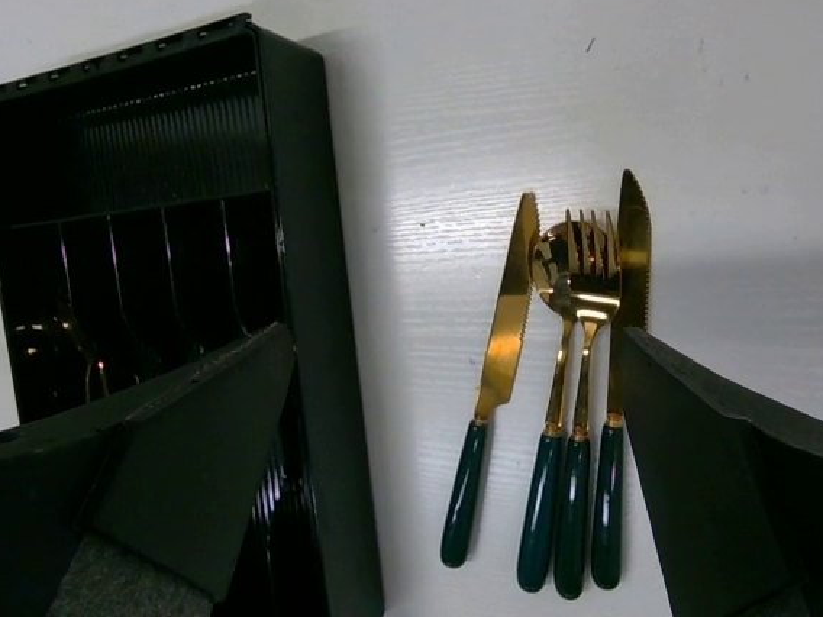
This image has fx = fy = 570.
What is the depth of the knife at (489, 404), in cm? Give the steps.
Actual size ≈ 18.8 cm
Edges: (452, 567), (535, 209)
Apparent size = √((535 − 452)² + (567 − 209)²) = 367 px
Distance = focal length × actual size / apparent size = 570 × 18.8 / 367 = 29.2 cm
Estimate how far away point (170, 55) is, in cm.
27.7
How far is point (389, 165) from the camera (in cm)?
29.5
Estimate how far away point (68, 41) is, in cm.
36.9
